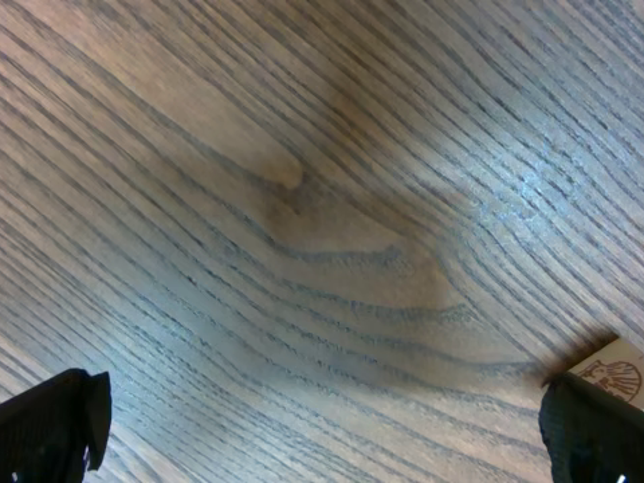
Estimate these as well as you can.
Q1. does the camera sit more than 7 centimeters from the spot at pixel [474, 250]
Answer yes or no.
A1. Yes

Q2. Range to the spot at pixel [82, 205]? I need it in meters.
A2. Looks like 0.145 meters.

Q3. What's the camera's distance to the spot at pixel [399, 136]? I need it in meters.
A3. It's about 0.134 meters away.

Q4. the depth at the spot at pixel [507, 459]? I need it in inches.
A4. The depth is 6.2 inches.

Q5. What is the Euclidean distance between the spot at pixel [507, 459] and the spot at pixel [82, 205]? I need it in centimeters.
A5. Estimated: 17.5 centimeters.

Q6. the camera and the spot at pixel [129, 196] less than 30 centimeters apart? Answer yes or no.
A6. Yes

